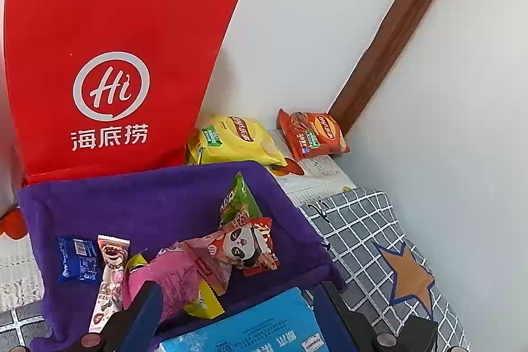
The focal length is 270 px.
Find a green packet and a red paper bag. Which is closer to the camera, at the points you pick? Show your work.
Green packet: pixel (239, 198), depth ≈ 33.7 cm
Red paper bag: pixel (109, 60), depth ≈ 21.0 cm
Compare the depths: 21.0 < 33.7
Closer: red paper bag
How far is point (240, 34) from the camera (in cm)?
36.6
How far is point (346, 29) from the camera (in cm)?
43.9
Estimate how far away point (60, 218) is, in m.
0.269
